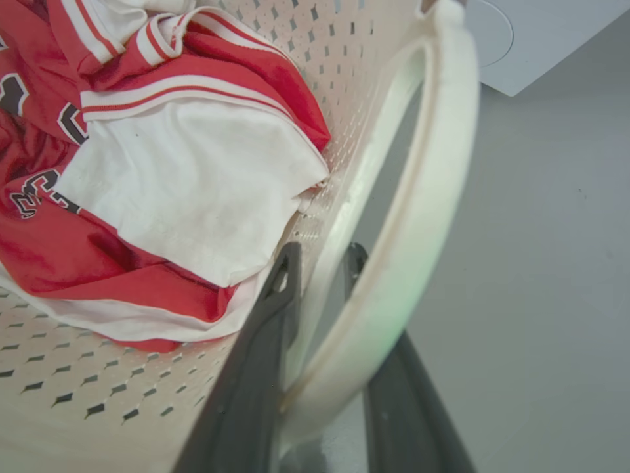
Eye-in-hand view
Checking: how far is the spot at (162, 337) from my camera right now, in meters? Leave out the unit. 0.204
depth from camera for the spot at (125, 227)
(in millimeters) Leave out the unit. 216
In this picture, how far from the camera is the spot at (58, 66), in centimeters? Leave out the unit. 22.1
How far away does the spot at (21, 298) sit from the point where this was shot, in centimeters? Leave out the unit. 19.2
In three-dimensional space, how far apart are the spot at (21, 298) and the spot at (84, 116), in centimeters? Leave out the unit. 12.6
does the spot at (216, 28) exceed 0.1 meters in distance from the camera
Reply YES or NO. YES
